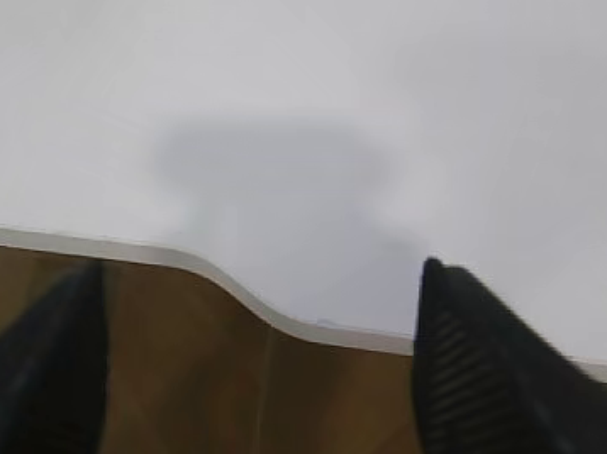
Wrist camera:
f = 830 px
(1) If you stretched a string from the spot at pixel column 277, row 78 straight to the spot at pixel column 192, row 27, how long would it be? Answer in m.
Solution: 0.052 metres
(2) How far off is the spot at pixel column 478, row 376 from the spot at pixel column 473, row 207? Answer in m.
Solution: 0.269 metres
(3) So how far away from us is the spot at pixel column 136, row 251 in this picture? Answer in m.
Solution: 0.348 metres
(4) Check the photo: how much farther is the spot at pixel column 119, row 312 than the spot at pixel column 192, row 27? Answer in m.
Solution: 0.760 metres
